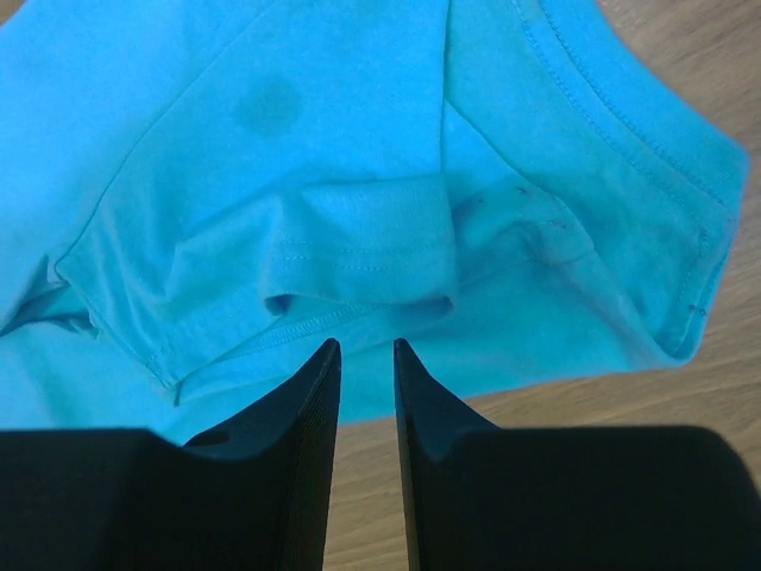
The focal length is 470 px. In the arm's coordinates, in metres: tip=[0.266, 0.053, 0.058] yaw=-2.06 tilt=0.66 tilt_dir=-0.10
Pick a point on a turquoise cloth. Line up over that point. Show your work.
Turquoise cloth: pixel (241, 183)
Where the gripper would land: (388, 320)
Error right in the image: about -0.063 m
Error up in the image: about 0.049 m
Image right, in the arm's axes = (cos(yaw), sin(yaw)) = (cos(-2.06), sin(-2.06)) = (-0.470, -0.883)
Image up, in the arm's axes = (-sin(yaw), cos(yaw)) = (0.883, -0.470)
Move = error right * image right + error up * image up = -0.063 * (-0.470, -0.883) + 0.049 * (0.883, -0.470) = (0.073, 0.033) m
Goal = tip + move = (0.266, 0.053) + (0.073, 0.033) = (0.339, 0.086) m
Length of the move = sqrt(0.073^2 + 0.033^2) = 0.080 m
Lined up before moving (within 0.02 m)? 0.080 >= 0.02, so no
